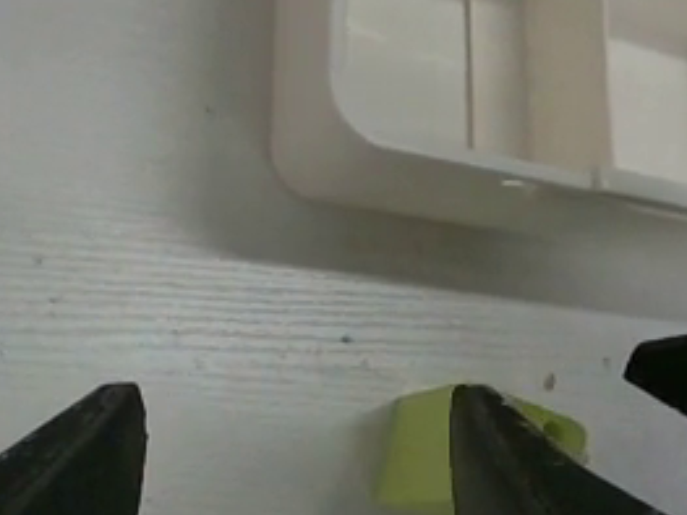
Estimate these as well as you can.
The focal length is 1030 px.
what is distance of pixel [152, 367] to the camera
Answer in centimetres. Number only.

25.9

Tell me the distance between the camera and pixel [372, 176]. Answer in centimetres. Number only.

26.0

Does pixel [134, 275] appear deeper in the image than pixel [66, 466]? (Y/N)

Y

What's the depth of pixel [40, 9] in this frame, in centimetres? Number only.

26.8

If I'm looking through this camera, how far away is pixel [150, 435], in centimetres? Number only.

25.4

Find the distance between pixel [257, 317] and the camera. Answer in centimetres. Number only.

27.4

If you stretched a string from pixel [40, 9] straight to pixel [257, 317], how long would it be, in centimetres? Number only.

9.8

